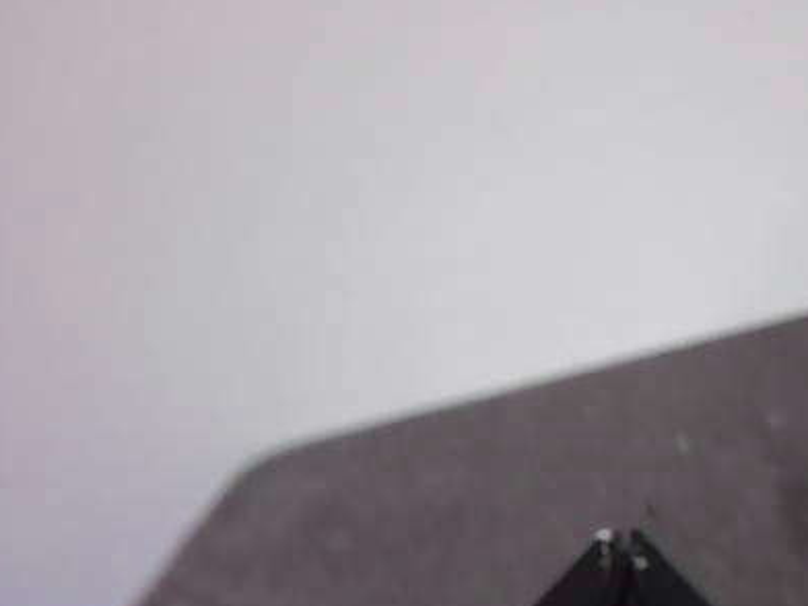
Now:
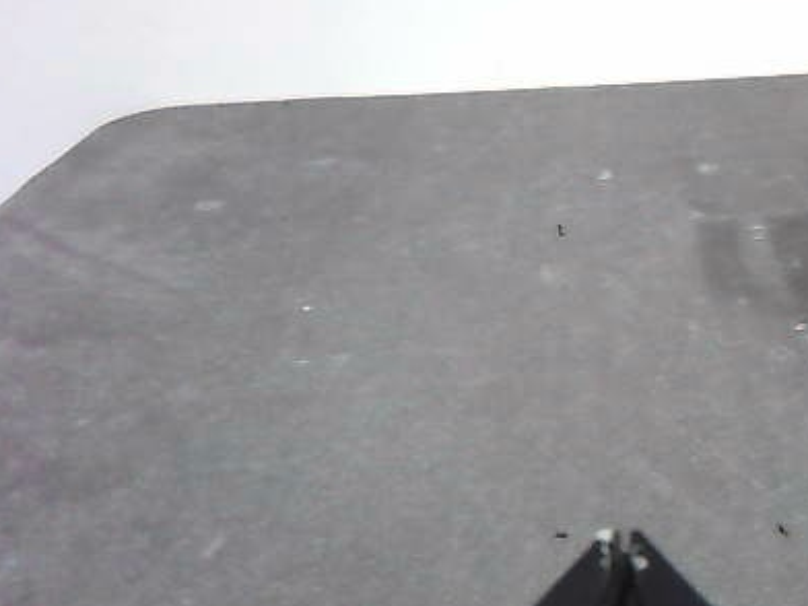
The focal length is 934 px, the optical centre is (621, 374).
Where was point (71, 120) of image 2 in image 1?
[212, 473]
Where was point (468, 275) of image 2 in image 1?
hidden
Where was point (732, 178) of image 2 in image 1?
[800, 427]
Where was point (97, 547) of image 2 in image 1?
out of view
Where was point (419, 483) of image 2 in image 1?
out of view
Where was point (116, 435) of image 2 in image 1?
out of view
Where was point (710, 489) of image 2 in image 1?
out of view
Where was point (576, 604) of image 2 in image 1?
on the gripper
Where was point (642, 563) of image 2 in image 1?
on the gripper
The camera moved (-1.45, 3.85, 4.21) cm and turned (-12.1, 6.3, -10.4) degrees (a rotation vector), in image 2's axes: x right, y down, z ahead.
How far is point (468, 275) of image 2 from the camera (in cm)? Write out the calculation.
Same point in image 1: hidden, so can't triangulate
Estimated depth ≈ 46.2 cm
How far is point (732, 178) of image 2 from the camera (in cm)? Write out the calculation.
Same point in image 1: (800, 427)
Lens distortion: small
With the camera's turn undone = (800, 427) rotated by (12.1, -6.3, 10.4) degrees = (702, 252)
Shift in y = 252 - 178 = 74 px
Pixels from centre = 252 - 374 = -122 px
Depth = (focal length * move down - pixels from centre * move ahead) / shift = (934 * 3.85 - (-122) * 4.21) / 74 = (3595.9 - (-513.62)) / 74 = 4109.52 / 74 = 55.5 cm
